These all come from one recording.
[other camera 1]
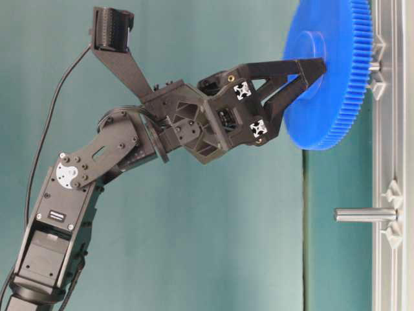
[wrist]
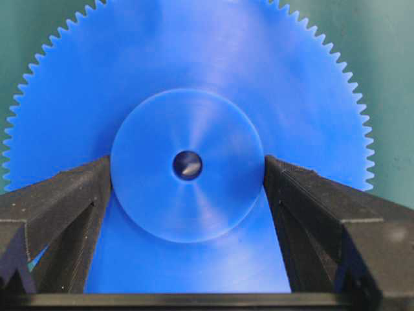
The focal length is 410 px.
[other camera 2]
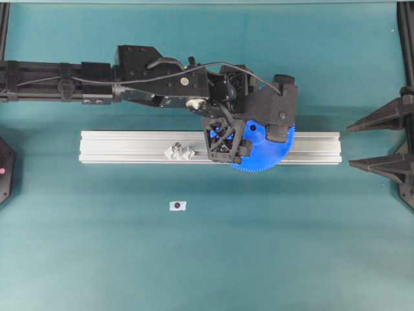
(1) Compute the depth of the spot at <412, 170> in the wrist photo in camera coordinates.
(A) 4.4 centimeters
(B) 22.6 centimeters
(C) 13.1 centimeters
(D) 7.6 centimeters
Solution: (B)
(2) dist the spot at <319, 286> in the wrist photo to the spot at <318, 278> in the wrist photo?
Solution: 0.3 centimeters
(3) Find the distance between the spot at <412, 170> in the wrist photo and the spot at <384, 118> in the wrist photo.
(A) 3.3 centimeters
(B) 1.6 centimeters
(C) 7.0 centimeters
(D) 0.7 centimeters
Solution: (A)
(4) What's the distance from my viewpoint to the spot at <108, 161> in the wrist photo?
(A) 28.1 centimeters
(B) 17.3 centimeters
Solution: (B)
